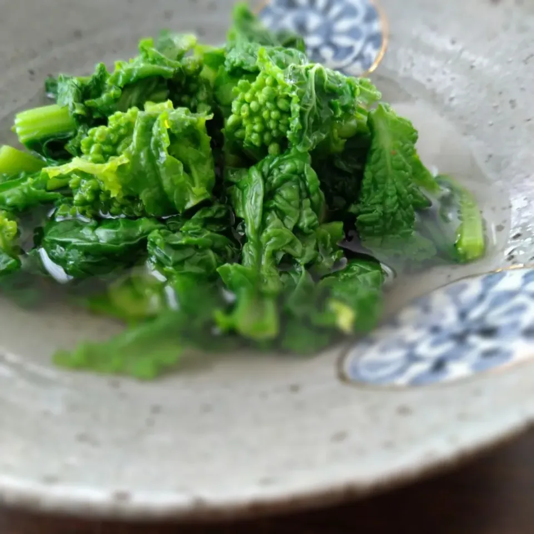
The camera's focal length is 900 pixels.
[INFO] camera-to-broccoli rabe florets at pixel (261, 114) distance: 26 cm
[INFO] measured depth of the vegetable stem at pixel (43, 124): 29 cm
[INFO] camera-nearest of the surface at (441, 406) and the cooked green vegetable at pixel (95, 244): The surface at (441, 406)
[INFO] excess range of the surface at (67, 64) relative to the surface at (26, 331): 9 cm
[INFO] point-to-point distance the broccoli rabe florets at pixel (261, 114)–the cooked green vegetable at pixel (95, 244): 6 cm
